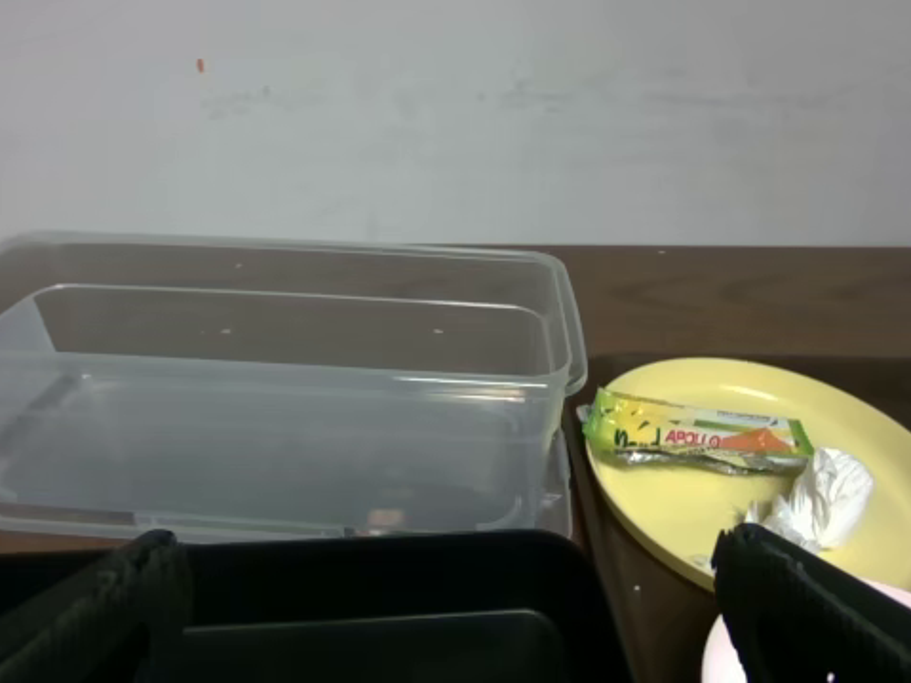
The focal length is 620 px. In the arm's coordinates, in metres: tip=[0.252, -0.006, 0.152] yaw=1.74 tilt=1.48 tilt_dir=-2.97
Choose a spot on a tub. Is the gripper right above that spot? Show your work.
Tub: pixel (232, 379)
Going straight down, the gripper lands: below the picture
Gap right in the picture: about -0.085 m
Gap up in the picture: about 0.143 m
Picture right, in the arm's axes = (cos(yaw), sin(yaw)) = (cos(1.74), sin(1.74)) = (-0.168, 0.986)
Picture up, in the arm's axes = (-sin(yaw), cos(yaw)) = (-0.986, -0.168)
Move = gap right * picture right + gap up * picture up = -0.085 * (-0.168, 0.986) + 0.143 * (-0.986, -0.168) = (-0.127, -0.108) m
Goal = tip + move = (0.252, -0.006) + (-0.127, -0.108) = (0.125, -0.114) m
Distance to move = sqrt((-0.127)^2 + (-0.108)^2) = 0.167 m
Lined up (within 0.02 m)? 0.167 >= 0.02, so no
